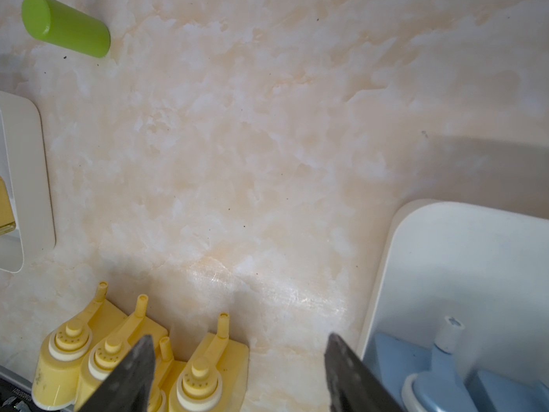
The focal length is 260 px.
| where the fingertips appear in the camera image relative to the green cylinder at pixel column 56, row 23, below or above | below |
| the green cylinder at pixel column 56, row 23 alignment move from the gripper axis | left by 13.8 centimetres and up by 11.3 centimetres |
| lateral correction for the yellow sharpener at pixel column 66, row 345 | left |
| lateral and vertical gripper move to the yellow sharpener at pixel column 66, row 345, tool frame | left by 15.8 centimetres and down by 12.4 centimetres |
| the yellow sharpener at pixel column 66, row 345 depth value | 23.7 centimetres |
